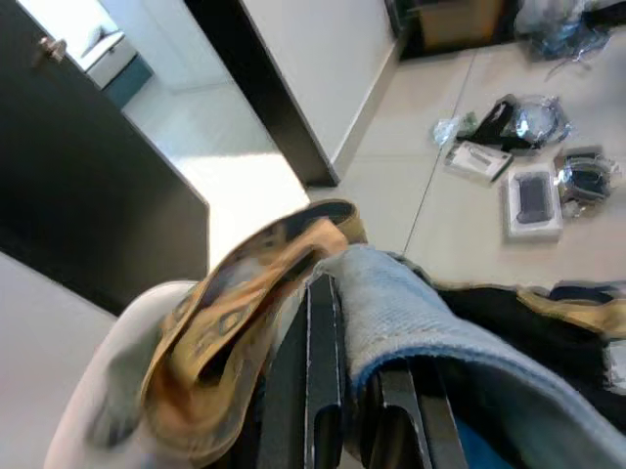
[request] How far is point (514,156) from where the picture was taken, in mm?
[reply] 1150 mm
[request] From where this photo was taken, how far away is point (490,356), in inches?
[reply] 2.7 in
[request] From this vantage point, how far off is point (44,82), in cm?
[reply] 87.5 cm
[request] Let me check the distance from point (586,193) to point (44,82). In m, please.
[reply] 1.280 m
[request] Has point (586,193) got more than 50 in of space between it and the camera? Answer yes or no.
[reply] no
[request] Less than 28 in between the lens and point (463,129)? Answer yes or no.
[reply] no
